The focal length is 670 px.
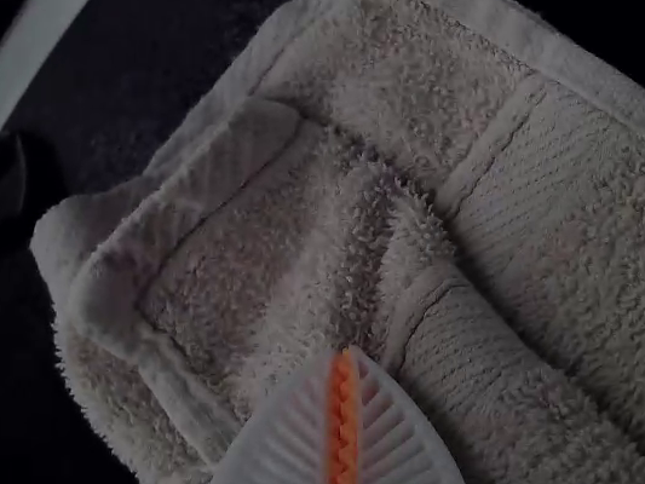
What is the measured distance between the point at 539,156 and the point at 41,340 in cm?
23.3

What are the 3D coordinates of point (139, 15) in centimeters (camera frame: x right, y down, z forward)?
(-9.3, -11.6, 31.2)

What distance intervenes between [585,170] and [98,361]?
109mm

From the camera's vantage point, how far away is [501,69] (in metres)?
0.121

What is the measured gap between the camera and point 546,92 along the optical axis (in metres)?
0.116

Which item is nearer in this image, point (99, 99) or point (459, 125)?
point (459, 125)

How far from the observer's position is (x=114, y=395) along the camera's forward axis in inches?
5.55

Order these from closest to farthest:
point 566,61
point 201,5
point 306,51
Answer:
point 566,61
point 306,51
point 201,5

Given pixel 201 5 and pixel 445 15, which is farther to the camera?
pixel 201 5

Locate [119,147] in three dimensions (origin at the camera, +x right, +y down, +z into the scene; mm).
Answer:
(-87, -41, 272)

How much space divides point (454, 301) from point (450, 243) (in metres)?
0.013

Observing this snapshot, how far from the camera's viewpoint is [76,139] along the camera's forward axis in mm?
309

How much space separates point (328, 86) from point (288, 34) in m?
0.016

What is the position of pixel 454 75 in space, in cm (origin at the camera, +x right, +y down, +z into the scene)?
(2.6, -3.3, 12.6)

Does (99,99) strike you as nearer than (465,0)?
No

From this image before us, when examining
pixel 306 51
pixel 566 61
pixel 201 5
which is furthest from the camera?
pixel 201 5

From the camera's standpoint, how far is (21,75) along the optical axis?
47.6 cm

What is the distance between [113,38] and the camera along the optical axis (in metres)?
0.325

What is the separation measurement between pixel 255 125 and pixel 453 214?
0.150 feet

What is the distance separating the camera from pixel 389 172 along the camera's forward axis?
130 millimetres

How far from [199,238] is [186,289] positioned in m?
0.011

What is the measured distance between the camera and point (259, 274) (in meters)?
0.138

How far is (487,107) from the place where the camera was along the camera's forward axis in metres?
0.123
